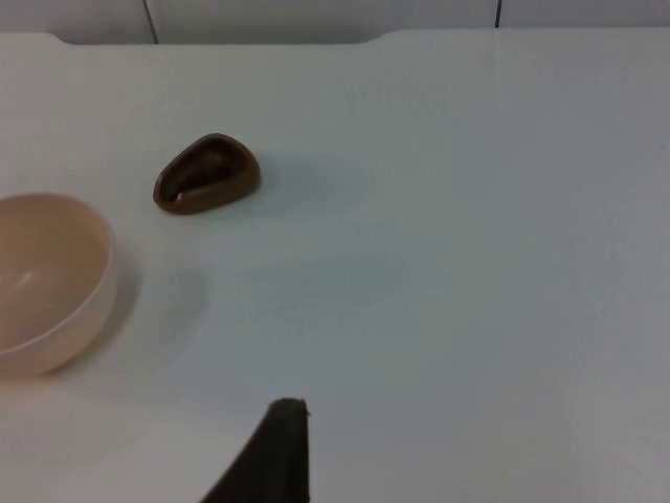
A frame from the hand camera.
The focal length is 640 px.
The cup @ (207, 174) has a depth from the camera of 0.556 m.
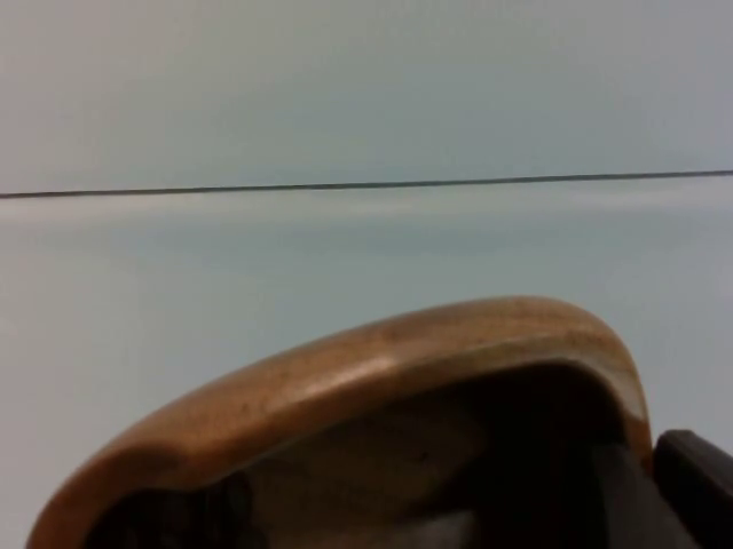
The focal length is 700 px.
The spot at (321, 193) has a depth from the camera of 0.489 m.
